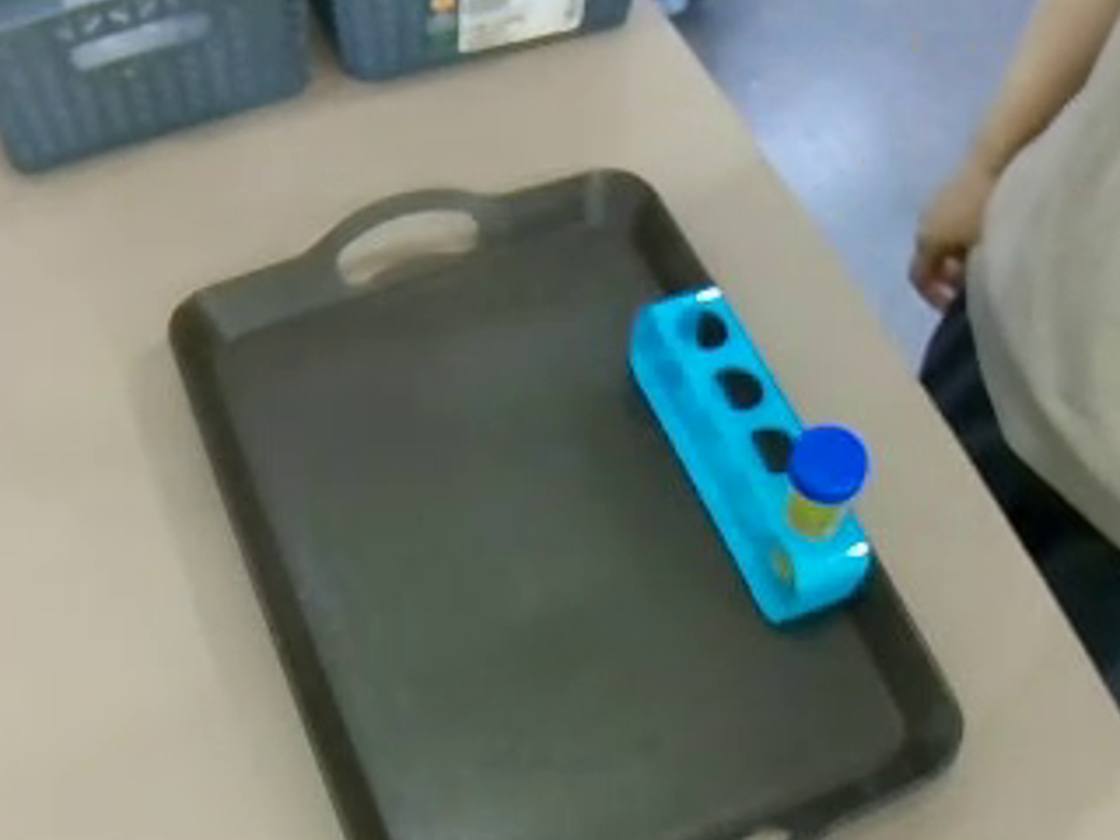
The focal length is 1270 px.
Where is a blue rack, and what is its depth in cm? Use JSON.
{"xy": [712, 390], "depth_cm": 61.1}
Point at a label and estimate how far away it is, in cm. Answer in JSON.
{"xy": [540, 5], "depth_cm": 76.5}
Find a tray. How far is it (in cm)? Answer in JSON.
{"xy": [572, 740], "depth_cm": 59.1}
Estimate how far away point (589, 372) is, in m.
0.680
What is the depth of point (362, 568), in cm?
62.5
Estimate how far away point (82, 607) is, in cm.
61.5
